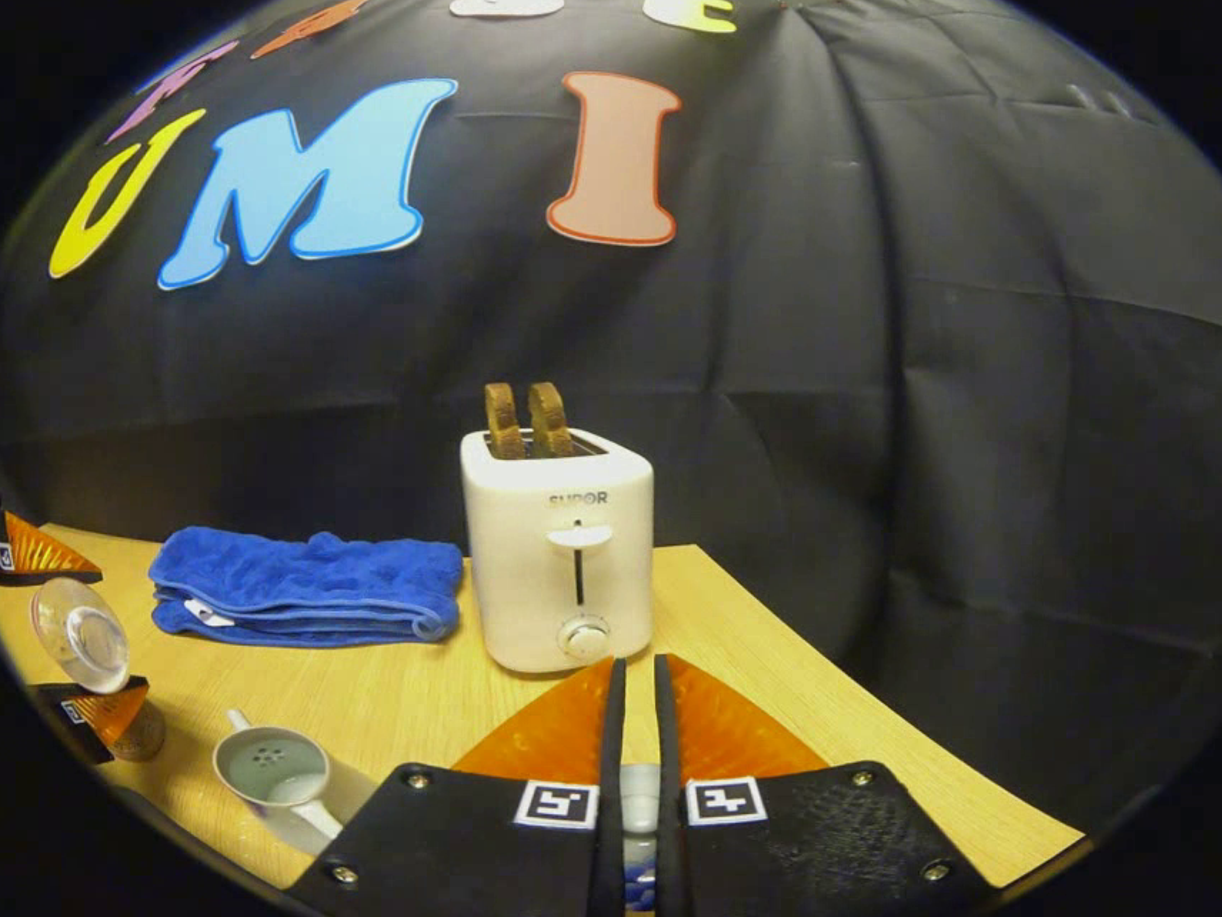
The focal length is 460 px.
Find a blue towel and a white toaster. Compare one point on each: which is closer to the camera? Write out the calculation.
Blue towel: pixel (319, 593), depth ≈ 30.4 cm
White toaster: pixel (558, 507), depth ≈ 26.1 cm
Depths: 26.1 < 30.4
Closer to the camera: white toaster
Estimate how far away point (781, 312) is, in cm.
49.9
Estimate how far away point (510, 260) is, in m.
0.425
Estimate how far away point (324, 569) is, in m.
0.350
